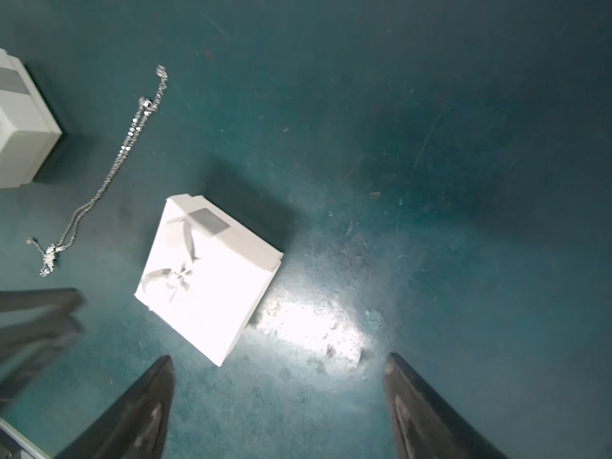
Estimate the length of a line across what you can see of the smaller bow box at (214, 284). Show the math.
True span ≈ 7.4 cm
Edge pixels: (153, 241), (253, 311)
Span in pixels = sqrt((253 - 153)^2 + (311 - 241)^2) = 122 px
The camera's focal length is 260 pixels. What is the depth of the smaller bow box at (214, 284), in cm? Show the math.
Depth = focal length * true span / span in pixels = 260 * 7.4 / 122 = 15.8 cm
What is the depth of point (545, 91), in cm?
11.6
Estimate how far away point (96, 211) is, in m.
0.227
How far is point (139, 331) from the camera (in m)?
0.234
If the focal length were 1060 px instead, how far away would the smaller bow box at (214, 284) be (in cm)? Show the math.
Depth = focal length * true span / span in pixels = 1060 * 7.4 / 122 = 64.3 cm
